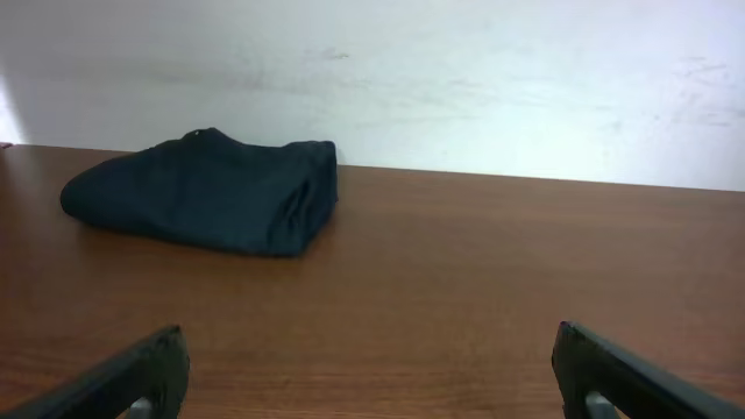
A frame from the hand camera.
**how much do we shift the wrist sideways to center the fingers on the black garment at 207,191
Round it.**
Left: 19 cm

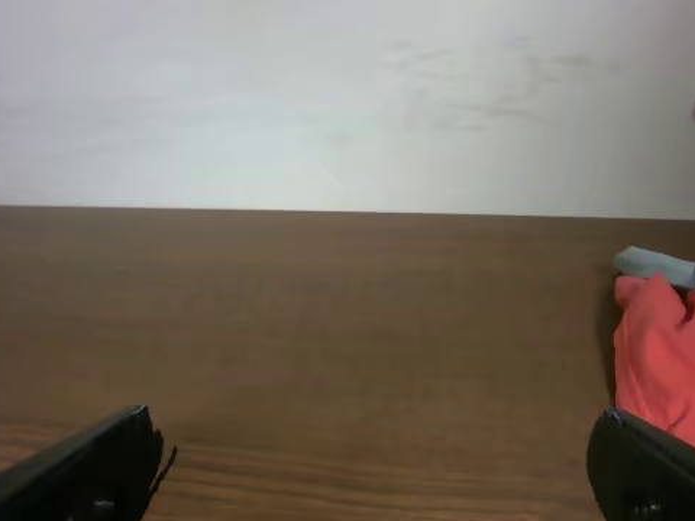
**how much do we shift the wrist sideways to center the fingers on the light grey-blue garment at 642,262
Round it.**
Right: 25 cm

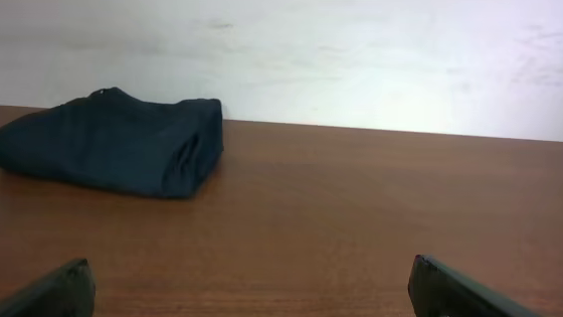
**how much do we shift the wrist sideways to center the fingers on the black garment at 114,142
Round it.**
Left: 18 cm

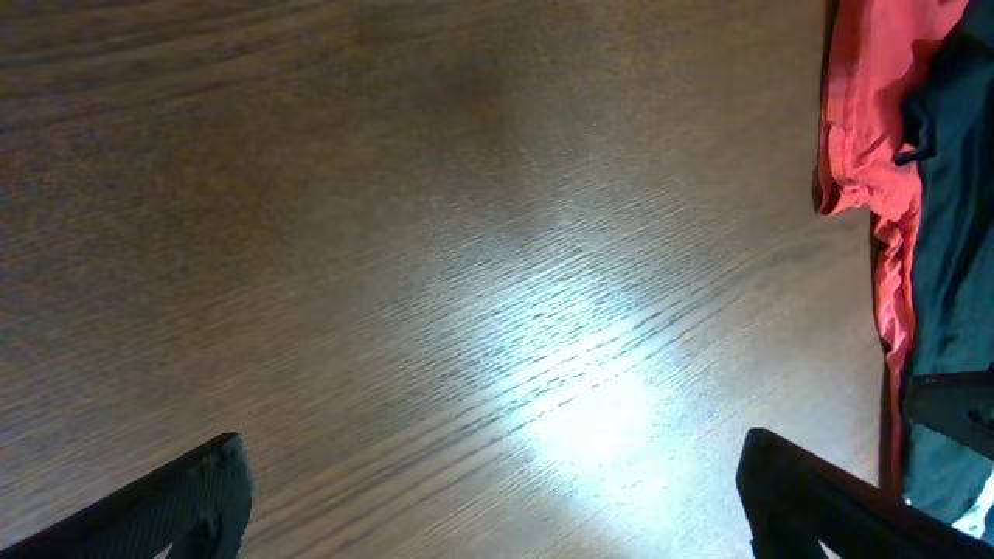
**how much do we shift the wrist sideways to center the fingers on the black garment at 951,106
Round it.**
Right: 25 cm

